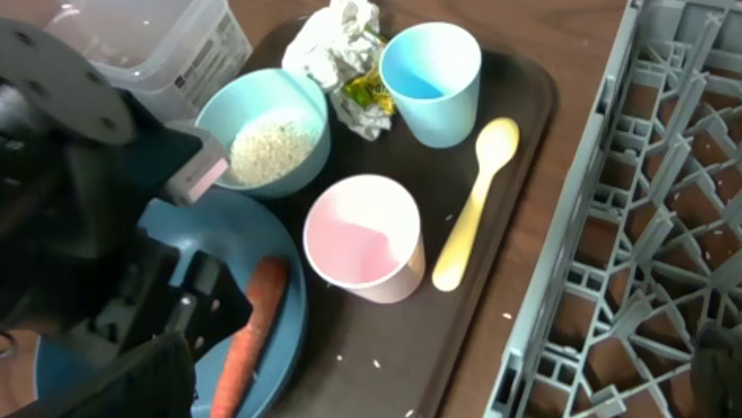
Q1. Between the brown tray at <348, 401> and the blue plate at <225, 227>, which sits farther from the robot's fingertips?
A1. The blue plate

Q2. Toward which side of the picture must the rice be pushed to come into line with the gripper?
A2. Right

Q3. relative to the blue plate at <225, 227>, is the pink-and-white cup left or right in the picture?
A3. Right

